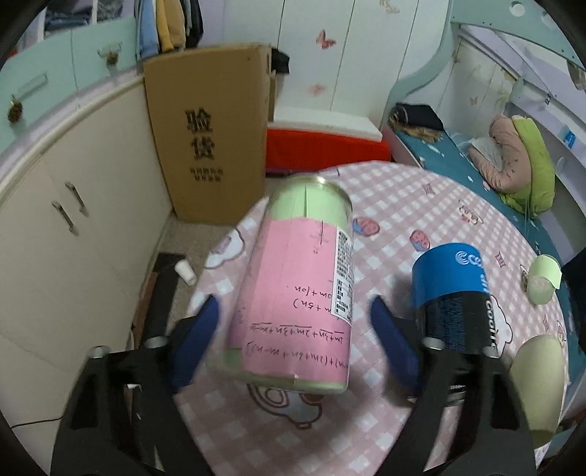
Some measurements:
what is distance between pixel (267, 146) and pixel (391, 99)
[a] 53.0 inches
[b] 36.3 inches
b
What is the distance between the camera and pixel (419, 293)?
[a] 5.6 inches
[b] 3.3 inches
a
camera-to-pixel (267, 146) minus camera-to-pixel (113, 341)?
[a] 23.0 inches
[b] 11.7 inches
a
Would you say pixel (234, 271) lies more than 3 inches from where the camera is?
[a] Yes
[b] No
a
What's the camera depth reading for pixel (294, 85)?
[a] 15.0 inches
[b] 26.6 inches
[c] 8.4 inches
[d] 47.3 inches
d
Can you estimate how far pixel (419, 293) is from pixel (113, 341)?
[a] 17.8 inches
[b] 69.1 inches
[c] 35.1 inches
c
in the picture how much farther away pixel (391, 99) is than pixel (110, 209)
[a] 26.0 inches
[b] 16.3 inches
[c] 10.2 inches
a
